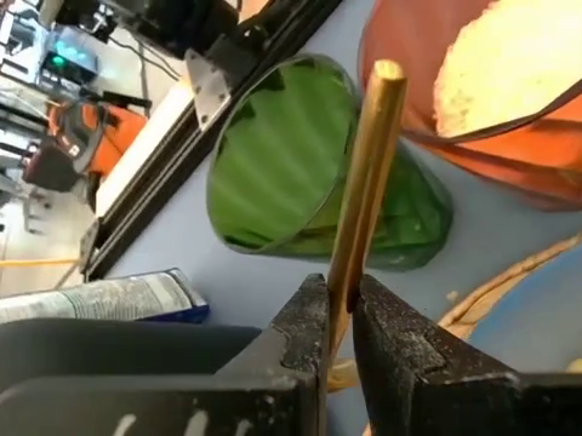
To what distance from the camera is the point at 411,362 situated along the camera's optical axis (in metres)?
0.061

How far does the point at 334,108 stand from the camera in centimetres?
15.4

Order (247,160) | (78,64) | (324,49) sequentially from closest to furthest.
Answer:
(247,160) < (324,49) < (78,64)

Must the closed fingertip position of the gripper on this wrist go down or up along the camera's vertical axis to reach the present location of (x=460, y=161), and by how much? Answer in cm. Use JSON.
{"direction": "up", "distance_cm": 3.9}

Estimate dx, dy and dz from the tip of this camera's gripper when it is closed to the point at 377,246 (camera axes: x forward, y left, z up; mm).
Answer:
(69, -24, 7)

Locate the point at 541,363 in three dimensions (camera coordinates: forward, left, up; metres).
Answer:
(0.130, -0.087, -0.051)

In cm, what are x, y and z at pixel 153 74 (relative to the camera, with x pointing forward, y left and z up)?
(292.4, 100.5, 105.2)

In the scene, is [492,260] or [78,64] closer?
[492,260]

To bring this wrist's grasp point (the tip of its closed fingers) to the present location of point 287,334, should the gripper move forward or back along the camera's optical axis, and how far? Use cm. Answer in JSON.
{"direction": "back", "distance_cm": 4.0}

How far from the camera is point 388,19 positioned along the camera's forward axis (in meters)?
0.145

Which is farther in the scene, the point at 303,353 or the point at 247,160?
the point at 247,160

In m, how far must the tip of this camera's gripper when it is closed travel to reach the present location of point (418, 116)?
0.078

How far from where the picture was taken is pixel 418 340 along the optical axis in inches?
2.57

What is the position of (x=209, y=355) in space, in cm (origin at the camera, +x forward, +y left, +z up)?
(21.8, 4.5, -7.6)

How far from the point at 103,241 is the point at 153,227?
12.3cm

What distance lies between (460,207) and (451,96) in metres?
0.076

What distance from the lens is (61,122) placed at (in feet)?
7.274

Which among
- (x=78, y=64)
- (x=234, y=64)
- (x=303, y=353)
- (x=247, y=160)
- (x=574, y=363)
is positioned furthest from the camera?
(x=78, y=64)

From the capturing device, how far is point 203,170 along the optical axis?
422mm

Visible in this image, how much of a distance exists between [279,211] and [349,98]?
5.9cm

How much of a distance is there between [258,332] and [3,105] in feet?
13.482

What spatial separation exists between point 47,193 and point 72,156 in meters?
2.048

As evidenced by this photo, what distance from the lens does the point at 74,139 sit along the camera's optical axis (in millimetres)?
2213

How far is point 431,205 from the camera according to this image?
19.0cm

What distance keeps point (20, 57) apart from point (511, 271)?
4.308 m

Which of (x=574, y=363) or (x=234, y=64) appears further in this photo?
(x=234, y=64)

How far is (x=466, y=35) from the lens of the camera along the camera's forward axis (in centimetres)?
15.4
